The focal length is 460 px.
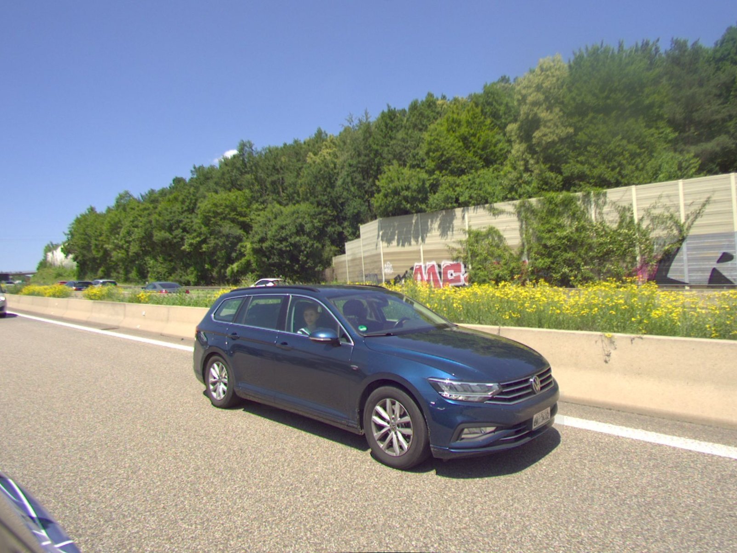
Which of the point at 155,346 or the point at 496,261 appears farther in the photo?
the point at 496,261

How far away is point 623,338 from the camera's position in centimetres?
512

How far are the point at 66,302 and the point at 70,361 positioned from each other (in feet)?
60.3

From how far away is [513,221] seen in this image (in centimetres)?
2715

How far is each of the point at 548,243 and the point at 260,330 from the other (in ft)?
74.1

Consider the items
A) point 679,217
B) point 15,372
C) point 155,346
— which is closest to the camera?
point 15,372

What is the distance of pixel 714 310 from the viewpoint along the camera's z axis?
5.46 metres

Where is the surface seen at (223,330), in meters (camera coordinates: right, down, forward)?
(-1.73, 0.63, 5.62)

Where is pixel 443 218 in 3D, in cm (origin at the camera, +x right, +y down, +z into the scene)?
(513, -382, 3102)

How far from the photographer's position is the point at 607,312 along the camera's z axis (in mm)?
5980

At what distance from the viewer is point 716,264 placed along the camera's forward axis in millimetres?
20181

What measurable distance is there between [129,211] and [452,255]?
219ft

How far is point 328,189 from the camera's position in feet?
214

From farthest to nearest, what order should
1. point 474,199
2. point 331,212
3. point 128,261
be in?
point 128,261
point 331,212
point 474,199

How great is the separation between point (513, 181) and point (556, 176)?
2.52m

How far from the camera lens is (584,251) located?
24.1 metres

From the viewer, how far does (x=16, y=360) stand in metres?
9.78

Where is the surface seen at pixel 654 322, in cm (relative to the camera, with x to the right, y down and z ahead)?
(344, 53, 536)

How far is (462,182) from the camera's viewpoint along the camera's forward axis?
30.7 m

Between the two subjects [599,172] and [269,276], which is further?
[269,276]

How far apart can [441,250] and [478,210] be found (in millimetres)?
3855

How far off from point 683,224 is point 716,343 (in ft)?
66.3

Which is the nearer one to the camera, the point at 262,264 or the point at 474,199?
the point at 474,199
